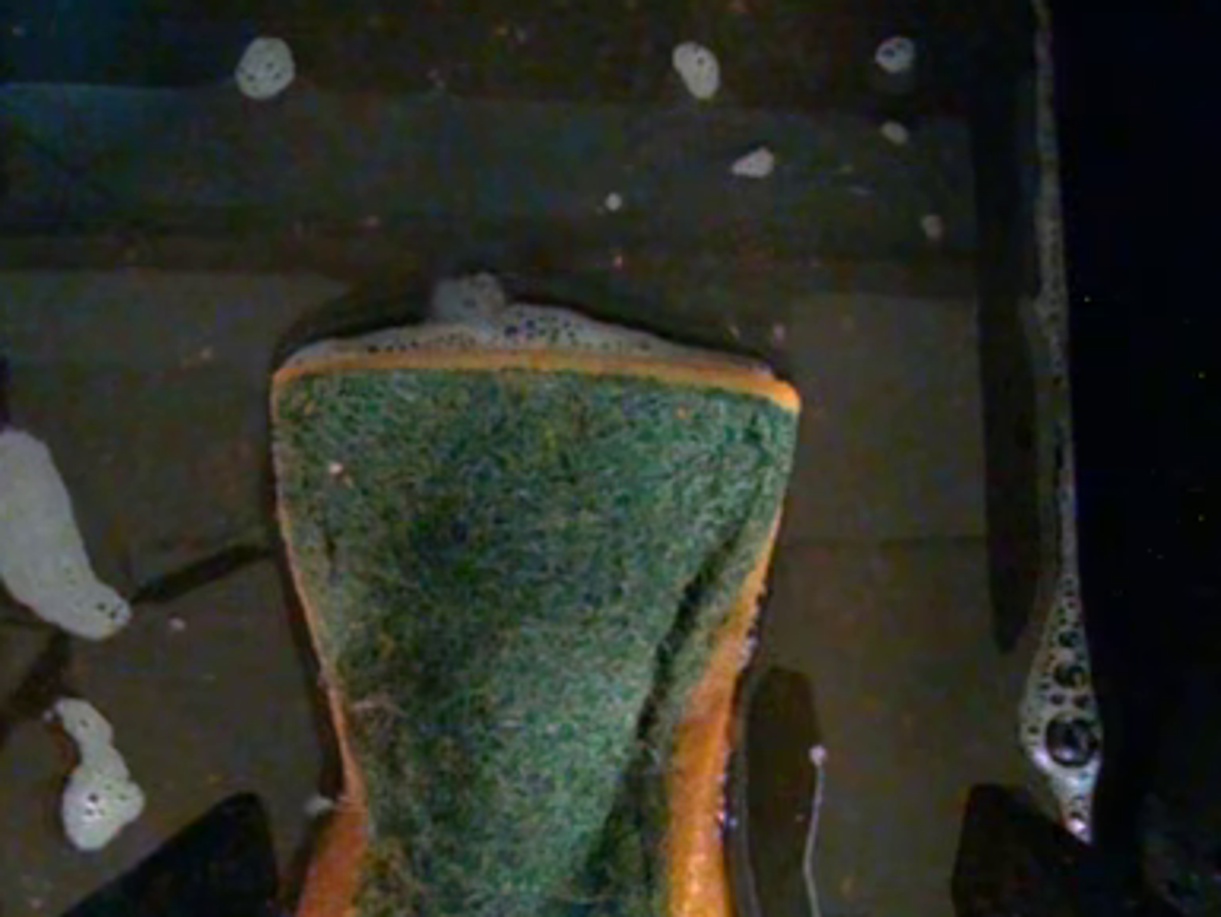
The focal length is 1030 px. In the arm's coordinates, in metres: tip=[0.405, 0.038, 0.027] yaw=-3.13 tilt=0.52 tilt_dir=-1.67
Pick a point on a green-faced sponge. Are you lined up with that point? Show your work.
Green-faced sponge: pixel (528, 642)
Where the gripper would land: (611, 832)
Offset right in the image: about -0.009 m
Offset up in the image: about 0.018 m
Image right, in the arm's axes = (cos(yaw), sin(yaw)) = (cos(-3.13), sin(-3.13)) = (-1.000, -0.012)
Image up, in the arm's axes = (-sin(yaw), cos(yaw)) = (0.012, -1.000)
Move = offset right * image right + offset up * image up = -0.009 * (-1.000, -0.012) + 0.018 * (0.012, -1.000) = (0.009, -0.018) m
Target = tip + move = (0.405, 0.038) + (0.009, -0.018) = (0.414, 0.020) m
Distance to move = sqrt(0.009^2 + (-0.018)^2) = 0.02012 m
Lined up (within 0.02 m)? 0.02012 >= 0.02, so no
